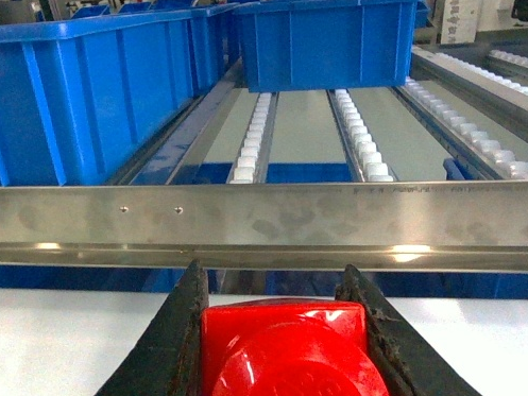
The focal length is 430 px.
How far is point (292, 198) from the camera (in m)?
0.394
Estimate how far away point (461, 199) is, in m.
0.376
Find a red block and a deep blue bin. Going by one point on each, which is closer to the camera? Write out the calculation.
Red block: at (286, 361), depth ≈ 6.7 cm
Deep blue bin: at (361, 50), depth ≈ 80.0 cm
Comparison: 6.7 < 80.0
Answer: red block
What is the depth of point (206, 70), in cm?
84.4
